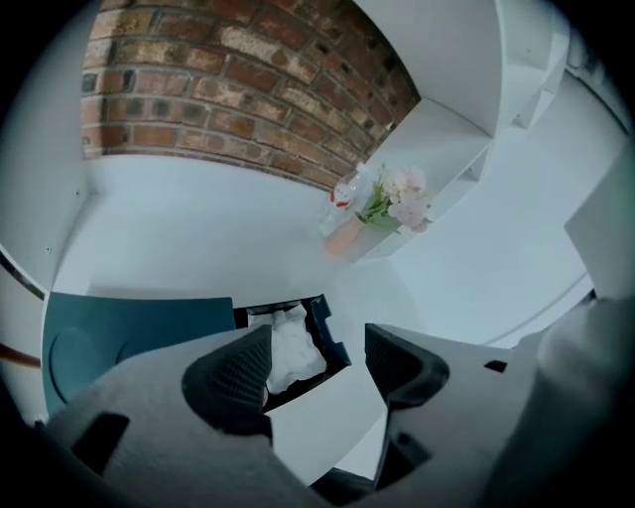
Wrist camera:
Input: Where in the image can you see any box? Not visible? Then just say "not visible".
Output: <328, 337>
